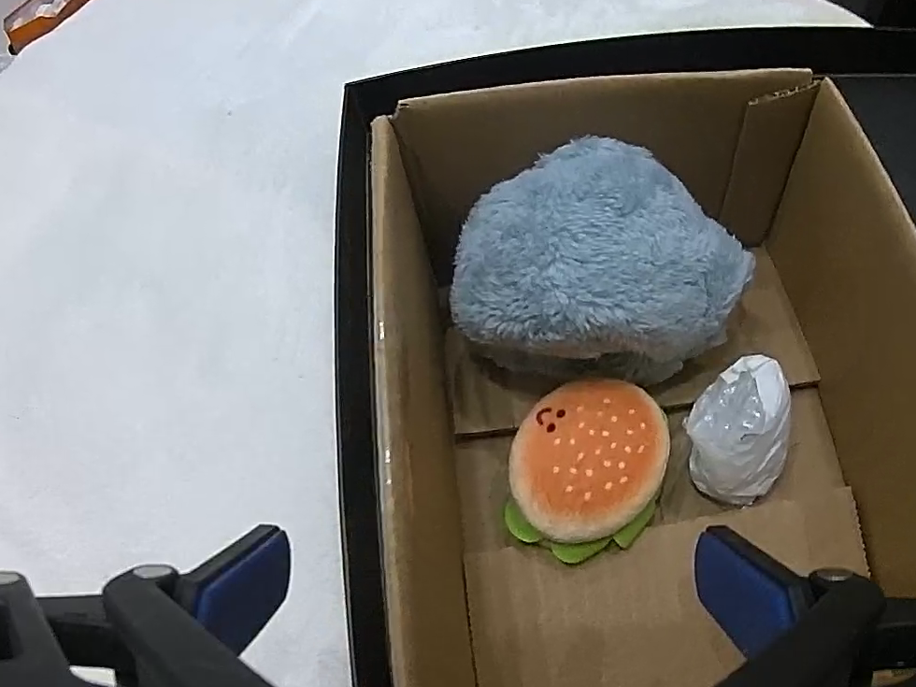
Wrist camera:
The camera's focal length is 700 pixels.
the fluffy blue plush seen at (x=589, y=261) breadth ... 87 millimeters
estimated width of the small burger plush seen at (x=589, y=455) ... 49 millimeters
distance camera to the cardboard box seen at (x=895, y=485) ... 196 millimeters
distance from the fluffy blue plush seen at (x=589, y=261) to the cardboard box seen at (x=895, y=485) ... 123 millimeters
